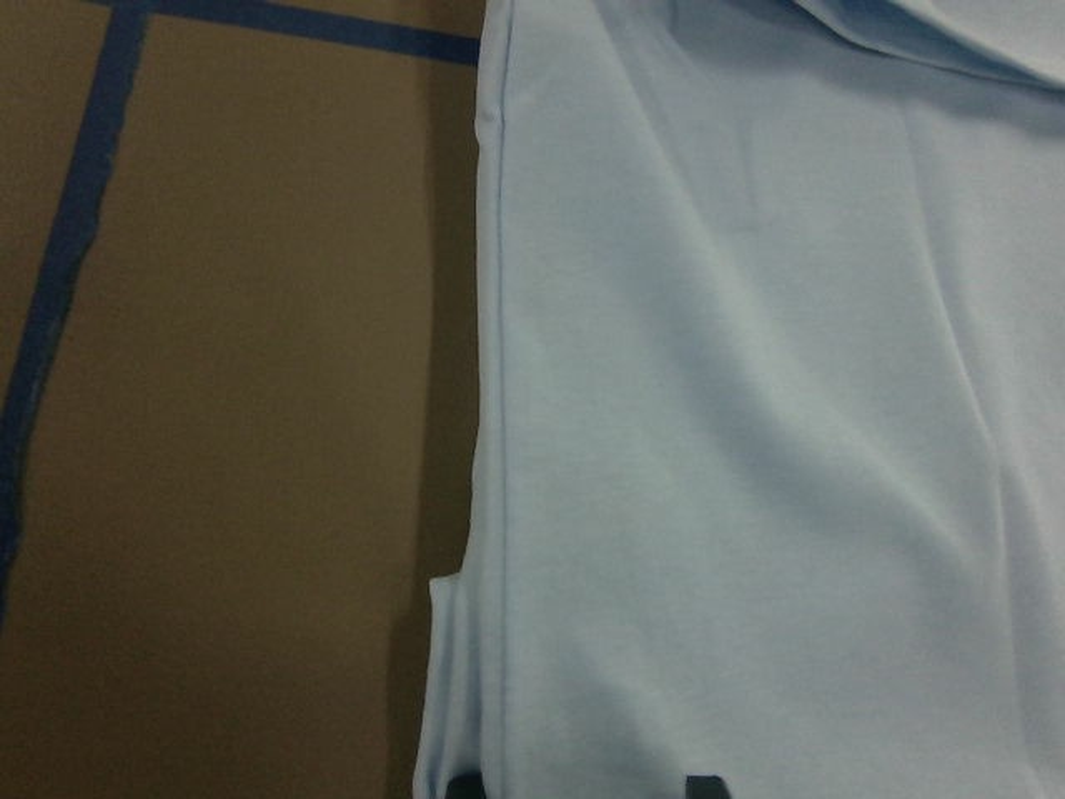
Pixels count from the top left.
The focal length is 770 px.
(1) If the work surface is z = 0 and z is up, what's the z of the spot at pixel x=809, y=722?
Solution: 0.0 cm
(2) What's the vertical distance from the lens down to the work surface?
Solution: 18.2 cm
